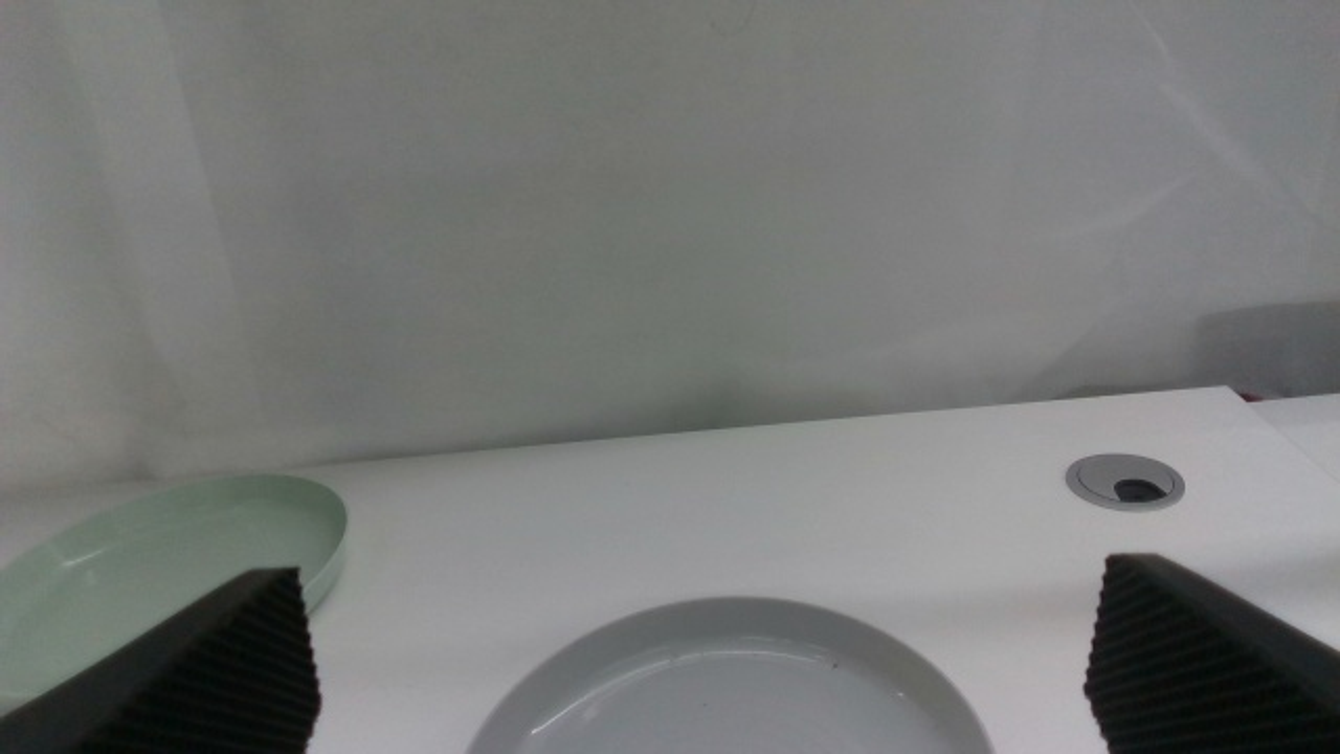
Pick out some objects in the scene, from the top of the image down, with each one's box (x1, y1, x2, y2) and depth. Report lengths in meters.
- light green plate: [0, 475, 348, 714]; 0.500 m
- gray plate: [469, 599, 990, 754]; 0.384 m

